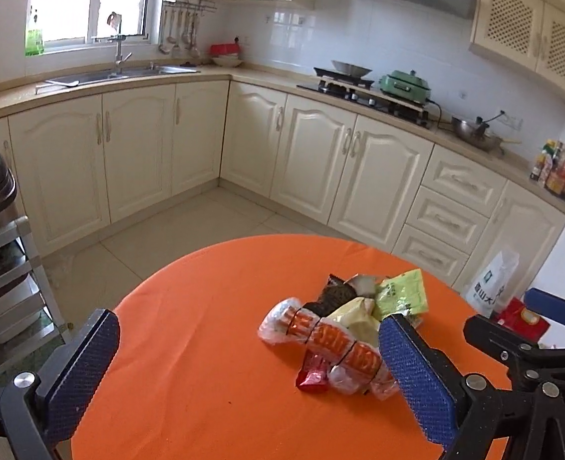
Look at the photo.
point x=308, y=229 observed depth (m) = 2.04
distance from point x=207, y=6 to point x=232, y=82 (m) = 0.95
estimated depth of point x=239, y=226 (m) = 1.92
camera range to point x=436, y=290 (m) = 0.50
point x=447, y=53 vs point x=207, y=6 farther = point x=207, y=6
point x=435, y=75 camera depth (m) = 1.82
